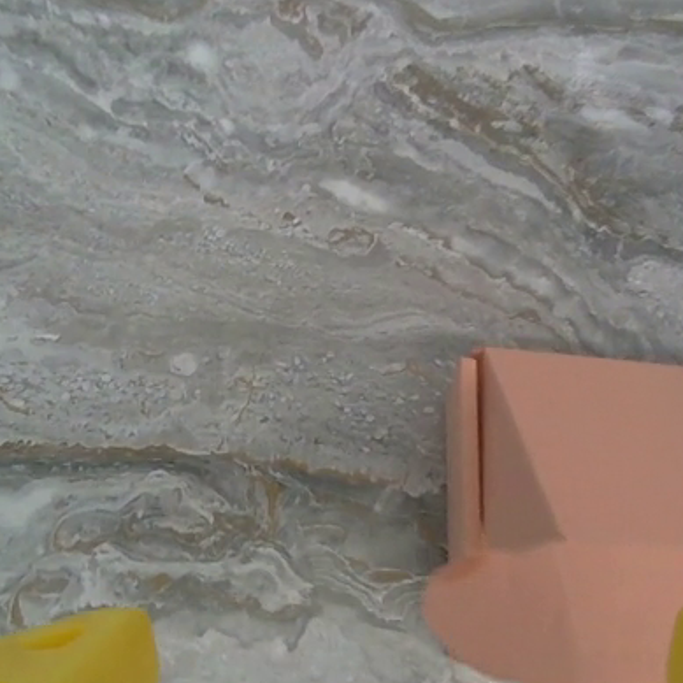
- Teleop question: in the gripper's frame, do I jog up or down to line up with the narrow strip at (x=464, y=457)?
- down
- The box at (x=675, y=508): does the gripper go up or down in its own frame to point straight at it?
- down
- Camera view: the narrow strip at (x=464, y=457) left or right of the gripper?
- right
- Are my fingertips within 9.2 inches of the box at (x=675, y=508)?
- yes
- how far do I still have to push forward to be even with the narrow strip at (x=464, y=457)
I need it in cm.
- 12.8 centimetres
